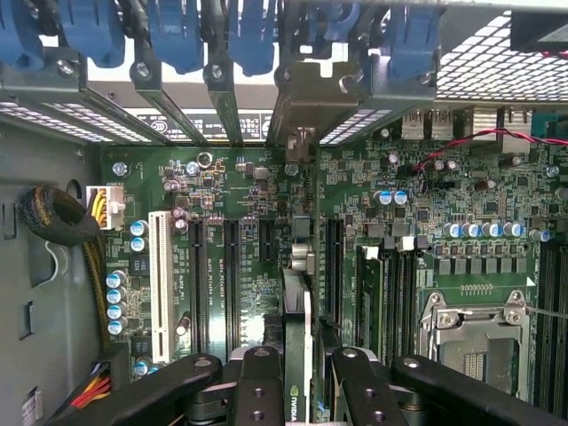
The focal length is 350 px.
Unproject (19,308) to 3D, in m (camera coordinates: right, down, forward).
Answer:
(-0.109, 0.038, 0.143)

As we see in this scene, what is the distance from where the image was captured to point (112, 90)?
10.7 centimetres

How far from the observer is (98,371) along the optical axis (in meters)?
0.183

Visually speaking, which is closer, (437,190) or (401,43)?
(401,43)

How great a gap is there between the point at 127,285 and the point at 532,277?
259 mm

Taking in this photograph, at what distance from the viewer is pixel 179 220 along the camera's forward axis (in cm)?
20.1

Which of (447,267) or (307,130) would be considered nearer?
(307,130)

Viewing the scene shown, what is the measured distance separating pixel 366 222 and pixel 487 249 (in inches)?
3.27

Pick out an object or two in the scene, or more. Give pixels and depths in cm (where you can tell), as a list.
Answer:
- motherboard (240, 231): 21.1 cm
- gpu (299, 337)

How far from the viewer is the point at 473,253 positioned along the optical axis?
0.736 feet

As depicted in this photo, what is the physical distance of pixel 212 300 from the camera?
21.2cm

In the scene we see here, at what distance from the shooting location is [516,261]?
0.223m

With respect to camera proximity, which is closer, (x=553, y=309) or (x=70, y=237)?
(x=70, y=237)

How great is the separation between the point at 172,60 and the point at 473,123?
16.7cm

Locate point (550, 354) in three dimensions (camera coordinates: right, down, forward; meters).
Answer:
(0.180, 0.093, 0.233)

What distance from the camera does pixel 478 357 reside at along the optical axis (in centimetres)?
22.8

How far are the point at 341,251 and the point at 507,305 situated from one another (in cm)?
11.8

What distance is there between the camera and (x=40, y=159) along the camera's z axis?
15.6cm
